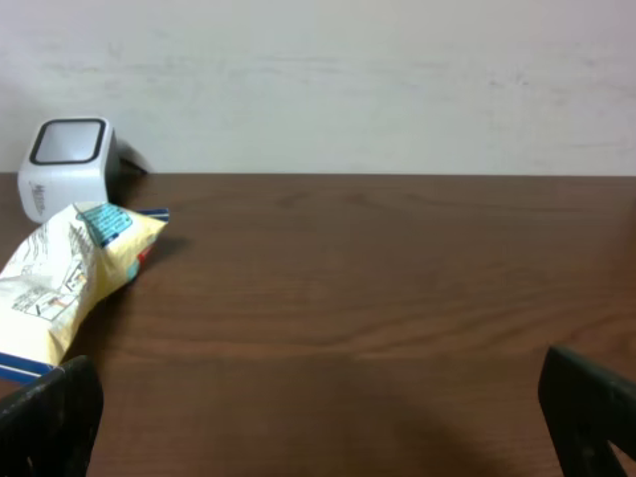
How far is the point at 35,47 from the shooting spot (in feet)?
1.674

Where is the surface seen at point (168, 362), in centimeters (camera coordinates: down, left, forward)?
(9.0, 10.9, 31.2)

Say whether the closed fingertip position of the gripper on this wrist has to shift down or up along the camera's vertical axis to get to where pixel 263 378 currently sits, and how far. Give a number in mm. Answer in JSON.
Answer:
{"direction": "down", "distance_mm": 64}

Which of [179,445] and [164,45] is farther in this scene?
[164,45]

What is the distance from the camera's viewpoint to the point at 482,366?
0.317 m

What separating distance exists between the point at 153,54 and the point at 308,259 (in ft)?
1.072

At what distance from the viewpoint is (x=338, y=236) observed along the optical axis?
47.1cm

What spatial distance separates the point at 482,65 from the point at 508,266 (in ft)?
0.935

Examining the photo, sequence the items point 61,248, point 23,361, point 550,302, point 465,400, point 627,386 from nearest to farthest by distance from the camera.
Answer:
point 627,386 < point 23,361 < point 465,400 < point 61,248 < point 550,302

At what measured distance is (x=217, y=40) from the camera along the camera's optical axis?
0.519m

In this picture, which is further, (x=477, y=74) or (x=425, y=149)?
(x=425, y=149)

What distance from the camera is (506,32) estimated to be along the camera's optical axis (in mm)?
539

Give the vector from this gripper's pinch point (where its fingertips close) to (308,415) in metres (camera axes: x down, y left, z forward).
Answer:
(0.080, 0.005, 0.182)

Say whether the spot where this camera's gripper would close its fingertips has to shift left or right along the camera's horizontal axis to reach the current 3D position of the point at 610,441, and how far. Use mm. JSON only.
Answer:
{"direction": "right", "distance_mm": 53}

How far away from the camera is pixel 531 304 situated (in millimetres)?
379

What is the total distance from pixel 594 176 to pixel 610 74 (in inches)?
5.70

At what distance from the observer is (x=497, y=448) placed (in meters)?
0.261

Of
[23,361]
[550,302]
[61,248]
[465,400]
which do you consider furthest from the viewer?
[550,302]

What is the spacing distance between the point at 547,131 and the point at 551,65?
9.1cm

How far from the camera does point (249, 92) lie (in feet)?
1.814

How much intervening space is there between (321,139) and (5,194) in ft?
1.347

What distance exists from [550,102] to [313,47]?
334 mm

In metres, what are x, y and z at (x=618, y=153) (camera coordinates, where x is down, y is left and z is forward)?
(-0.126, -0.442, 0.633)

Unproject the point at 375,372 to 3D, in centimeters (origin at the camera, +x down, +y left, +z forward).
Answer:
(9.6, -4.1, 30.9)

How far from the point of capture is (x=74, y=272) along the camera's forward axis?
0.321m

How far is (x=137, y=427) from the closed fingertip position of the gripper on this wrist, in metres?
0.221

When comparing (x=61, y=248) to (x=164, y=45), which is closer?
(x=61, y=248)
